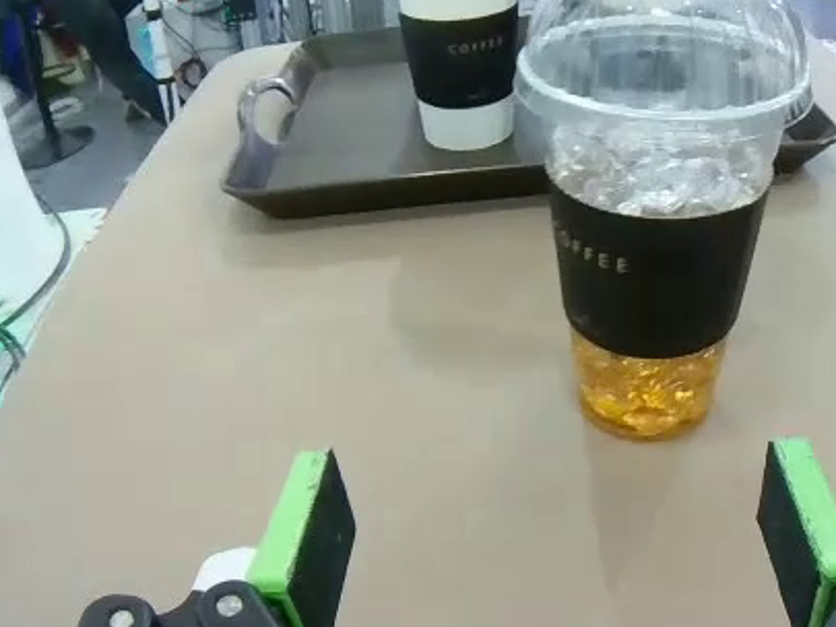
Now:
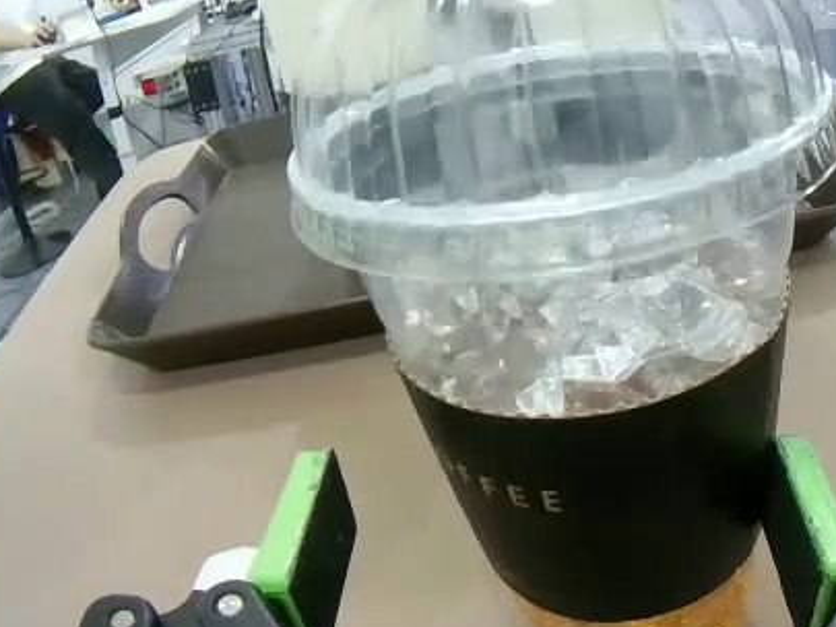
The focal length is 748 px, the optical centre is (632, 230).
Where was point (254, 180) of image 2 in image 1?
[342, 81]
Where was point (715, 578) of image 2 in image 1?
[701, 325]
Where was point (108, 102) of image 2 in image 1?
[147, 4]
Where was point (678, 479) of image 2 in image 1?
[689, 237]
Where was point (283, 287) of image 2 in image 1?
[376, 164]
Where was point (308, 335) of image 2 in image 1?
[404, 197]
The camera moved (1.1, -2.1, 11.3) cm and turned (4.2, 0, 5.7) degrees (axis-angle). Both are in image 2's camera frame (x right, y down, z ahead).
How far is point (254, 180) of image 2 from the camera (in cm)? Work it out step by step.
Match in image 1: (342, 81)
Lens distortion: too large to triangulate
Estimated depth ≈ 48.0 cm
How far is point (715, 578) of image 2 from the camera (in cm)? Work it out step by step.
Match in image 1: (701, 325)
Lens distortion: too large to triangulate
Estimated depth ≈ 13.8 cm
